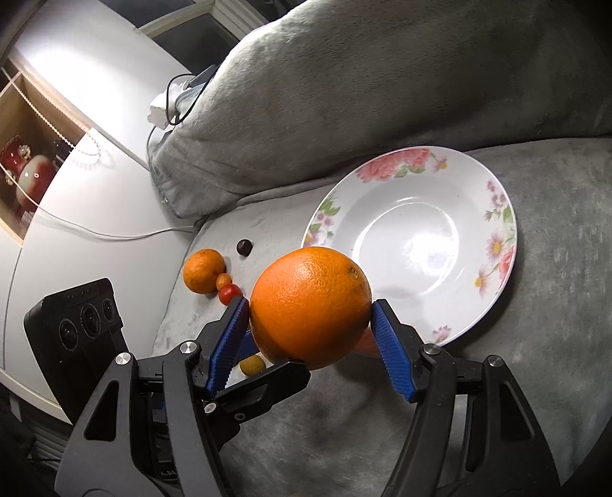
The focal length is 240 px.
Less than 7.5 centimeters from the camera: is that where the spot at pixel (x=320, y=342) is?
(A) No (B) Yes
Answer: A
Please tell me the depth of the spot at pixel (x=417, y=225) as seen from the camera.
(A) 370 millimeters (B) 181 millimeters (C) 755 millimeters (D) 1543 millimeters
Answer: B
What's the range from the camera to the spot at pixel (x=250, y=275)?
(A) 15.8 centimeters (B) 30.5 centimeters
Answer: B
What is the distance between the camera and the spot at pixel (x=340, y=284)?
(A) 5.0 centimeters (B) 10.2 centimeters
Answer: B
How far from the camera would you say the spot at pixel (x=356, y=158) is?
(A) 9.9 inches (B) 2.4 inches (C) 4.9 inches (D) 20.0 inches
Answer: A
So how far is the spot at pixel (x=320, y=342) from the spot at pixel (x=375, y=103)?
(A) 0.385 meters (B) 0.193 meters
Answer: B
